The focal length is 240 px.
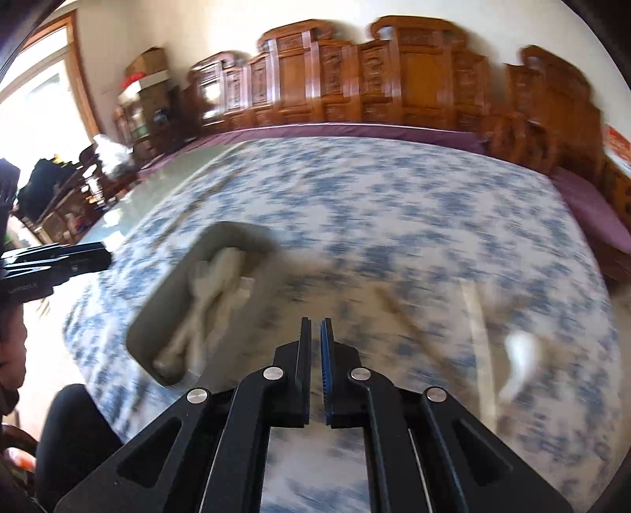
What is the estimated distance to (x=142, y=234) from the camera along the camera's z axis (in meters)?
0.443

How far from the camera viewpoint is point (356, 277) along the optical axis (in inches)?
11.00

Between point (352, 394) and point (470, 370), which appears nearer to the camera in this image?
point (352, 394)

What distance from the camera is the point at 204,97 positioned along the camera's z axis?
137.7cm

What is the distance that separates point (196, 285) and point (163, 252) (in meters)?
0.161

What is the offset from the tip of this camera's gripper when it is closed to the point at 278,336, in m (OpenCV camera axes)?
(-0.038, 0.036, 0.114)

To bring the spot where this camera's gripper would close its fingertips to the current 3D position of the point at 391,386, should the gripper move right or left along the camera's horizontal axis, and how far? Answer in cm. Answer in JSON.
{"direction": "right", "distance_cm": 2.5}

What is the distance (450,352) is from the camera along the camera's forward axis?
0.198 metres

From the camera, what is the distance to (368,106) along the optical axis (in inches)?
41.21

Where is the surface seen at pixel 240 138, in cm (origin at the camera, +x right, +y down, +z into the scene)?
(-42.4, -73.4, 121.8)

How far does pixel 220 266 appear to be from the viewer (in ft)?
0.985

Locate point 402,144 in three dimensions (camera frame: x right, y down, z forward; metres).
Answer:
(0.232, -0.318, 0.549)

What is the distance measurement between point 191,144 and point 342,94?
112.3 centimetres

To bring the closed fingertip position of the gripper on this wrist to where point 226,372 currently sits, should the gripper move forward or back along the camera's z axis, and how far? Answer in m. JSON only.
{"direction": "forward", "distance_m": 0.075}

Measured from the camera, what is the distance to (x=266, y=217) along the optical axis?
0.393 m

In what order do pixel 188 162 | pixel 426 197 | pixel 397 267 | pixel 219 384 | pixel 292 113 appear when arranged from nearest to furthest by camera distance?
pixel 219 384 < pixel 397 267 < pixel 426 197 < pixel 188 162 < pixel 292 113

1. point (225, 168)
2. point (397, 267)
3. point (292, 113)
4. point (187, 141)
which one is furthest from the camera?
point (187, 141)

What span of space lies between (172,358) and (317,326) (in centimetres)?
16.4

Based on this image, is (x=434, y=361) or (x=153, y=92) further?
(x=153, y=92)

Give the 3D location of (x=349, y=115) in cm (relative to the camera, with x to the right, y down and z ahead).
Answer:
(18.9, -81.0, 111.7)

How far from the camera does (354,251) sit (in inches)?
12.17

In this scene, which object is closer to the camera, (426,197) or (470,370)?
(470,370)

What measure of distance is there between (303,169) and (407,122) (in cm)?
88.0

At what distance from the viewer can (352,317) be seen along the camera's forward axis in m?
0.245

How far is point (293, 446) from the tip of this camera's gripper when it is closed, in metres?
0.122

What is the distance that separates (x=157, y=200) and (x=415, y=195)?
0.637 metres

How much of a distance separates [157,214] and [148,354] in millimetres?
403
